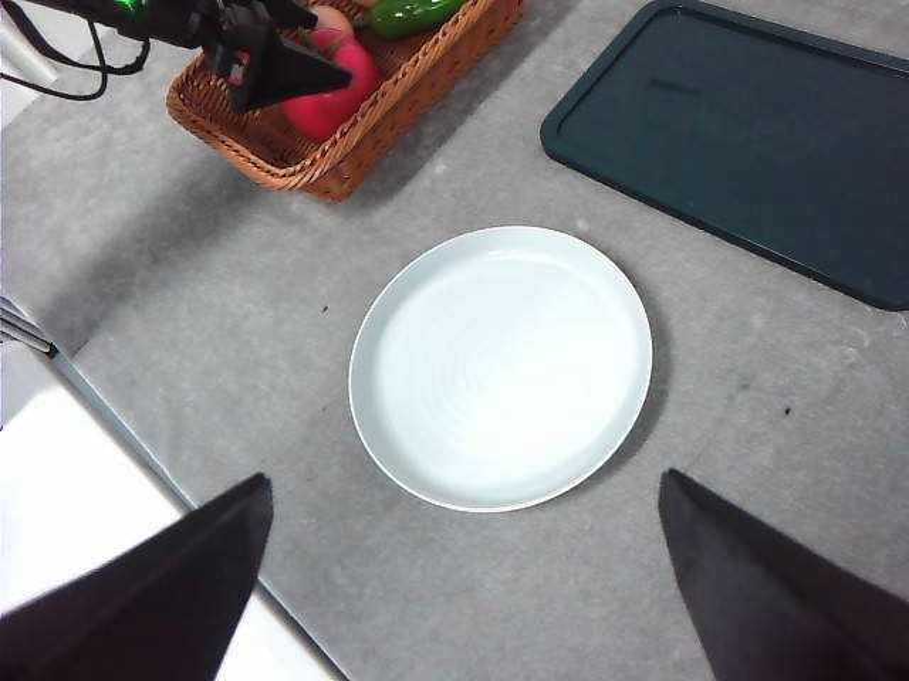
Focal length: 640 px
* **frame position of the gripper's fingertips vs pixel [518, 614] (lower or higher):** Higher
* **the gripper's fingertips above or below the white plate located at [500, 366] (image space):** Below
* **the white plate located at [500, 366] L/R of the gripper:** Right
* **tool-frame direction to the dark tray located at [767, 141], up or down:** Up
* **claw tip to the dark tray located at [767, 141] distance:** 14.9 in
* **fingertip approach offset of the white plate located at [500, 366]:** 10.1 in
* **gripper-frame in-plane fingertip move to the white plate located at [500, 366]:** 0.8 in to the right, 3.4 in down
